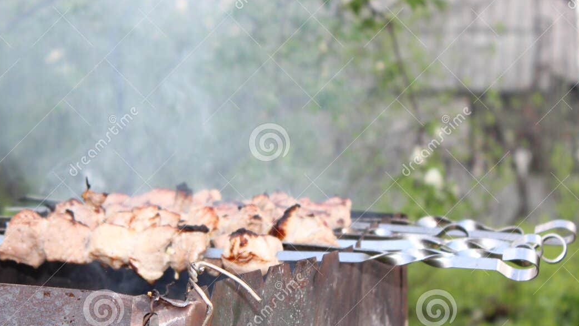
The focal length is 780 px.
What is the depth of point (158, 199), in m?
2.775
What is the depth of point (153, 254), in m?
2.129
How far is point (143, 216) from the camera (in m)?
2.275
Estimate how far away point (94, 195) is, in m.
2.799
